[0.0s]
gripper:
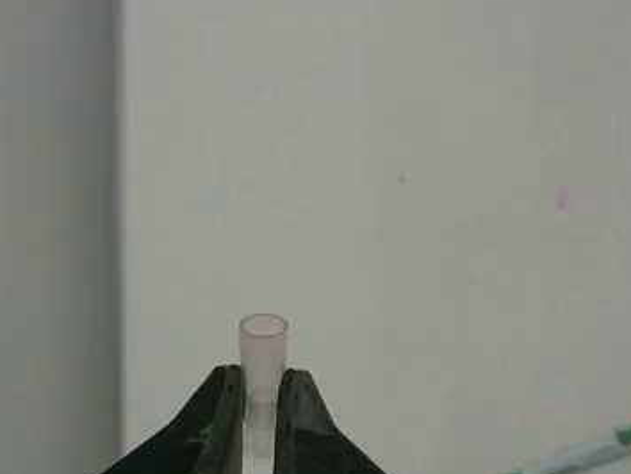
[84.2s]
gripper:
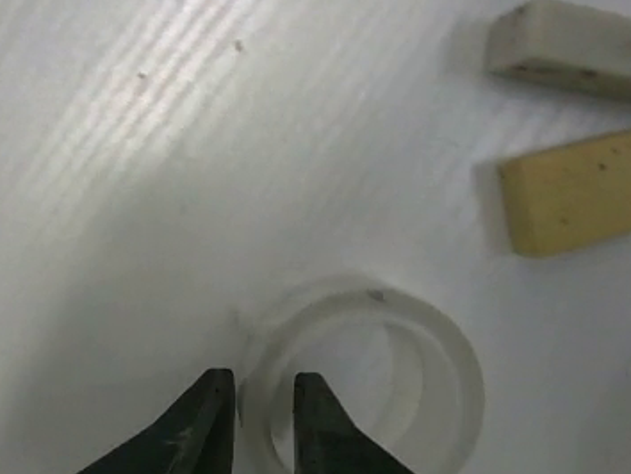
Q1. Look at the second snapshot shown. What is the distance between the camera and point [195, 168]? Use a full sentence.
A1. From where the picture was taken, point [195, 168] is about 14.5 cm away.

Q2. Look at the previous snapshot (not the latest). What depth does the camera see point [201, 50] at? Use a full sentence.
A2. Seen from the camera, point [201, 50] lies at a depth of 53.4 cm.

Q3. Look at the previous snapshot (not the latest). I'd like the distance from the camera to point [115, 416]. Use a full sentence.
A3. The distance from the camera to point [115, 416] is 68.9 cm.

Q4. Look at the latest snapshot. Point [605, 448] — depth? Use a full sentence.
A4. Looking through the camera, point [605, 448] is about 16.8 cm away.

